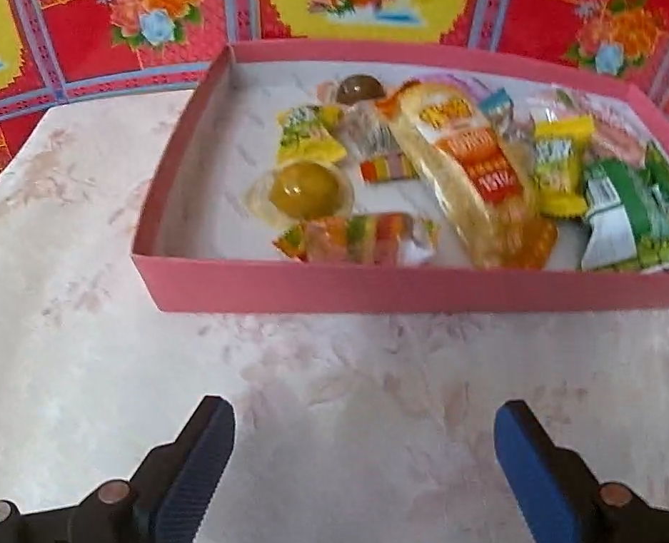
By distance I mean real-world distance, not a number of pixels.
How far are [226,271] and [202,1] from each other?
0.188 m

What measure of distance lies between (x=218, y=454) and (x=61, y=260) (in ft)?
0.433

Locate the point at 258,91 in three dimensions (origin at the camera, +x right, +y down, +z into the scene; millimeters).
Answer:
(-48, -111, 252)

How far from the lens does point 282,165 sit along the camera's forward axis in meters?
0.192

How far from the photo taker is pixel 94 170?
210 mm

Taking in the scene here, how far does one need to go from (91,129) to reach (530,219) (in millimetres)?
255

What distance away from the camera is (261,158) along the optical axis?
209 millimetres

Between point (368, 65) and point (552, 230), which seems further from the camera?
point (368, 65)

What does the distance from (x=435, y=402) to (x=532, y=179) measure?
106 mm

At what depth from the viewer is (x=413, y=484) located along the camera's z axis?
120 mm

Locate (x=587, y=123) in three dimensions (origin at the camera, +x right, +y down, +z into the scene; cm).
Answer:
(10.8, -6.6, 15.8)

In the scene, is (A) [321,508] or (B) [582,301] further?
(B) [582,301]

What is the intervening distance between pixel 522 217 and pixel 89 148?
0.236 m

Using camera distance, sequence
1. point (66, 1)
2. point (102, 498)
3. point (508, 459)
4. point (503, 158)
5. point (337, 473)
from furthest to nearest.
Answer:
point (66, 1) → point (503, 158) → point (337, 473) → point (508, 459) → point (102, 498)

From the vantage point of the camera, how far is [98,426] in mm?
128

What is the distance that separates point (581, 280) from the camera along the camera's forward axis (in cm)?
13.7

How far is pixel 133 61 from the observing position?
24.6 centimetres

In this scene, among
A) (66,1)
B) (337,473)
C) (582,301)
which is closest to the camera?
(337,473)

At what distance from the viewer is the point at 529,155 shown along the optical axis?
180 mm

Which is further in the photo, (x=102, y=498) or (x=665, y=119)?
(x=665, y=119)

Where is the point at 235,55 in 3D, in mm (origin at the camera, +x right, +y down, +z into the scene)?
(-62, -132, 238)

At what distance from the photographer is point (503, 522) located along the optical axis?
111 millimetres

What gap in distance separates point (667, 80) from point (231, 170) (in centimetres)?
30.7
